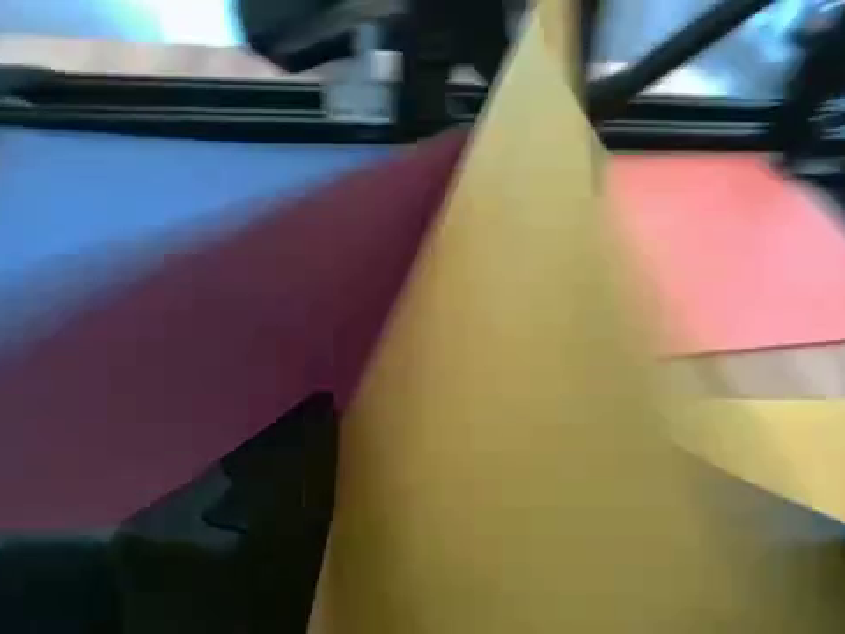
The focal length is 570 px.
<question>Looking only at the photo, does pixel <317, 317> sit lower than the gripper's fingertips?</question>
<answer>No.</answer>
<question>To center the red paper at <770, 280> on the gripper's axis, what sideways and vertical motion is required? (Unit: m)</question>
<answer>It's 0.285 metres right and 0.066 metres down.</answer>
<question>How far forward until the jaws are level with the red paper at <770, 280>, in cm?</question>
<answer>33.5 centimetres in the pointing direction.</answer>
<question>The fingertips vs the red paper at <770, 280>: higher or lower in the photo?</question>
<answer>In the photo, the fingertips appear lower than the red paper at <770, 280>.</answer>
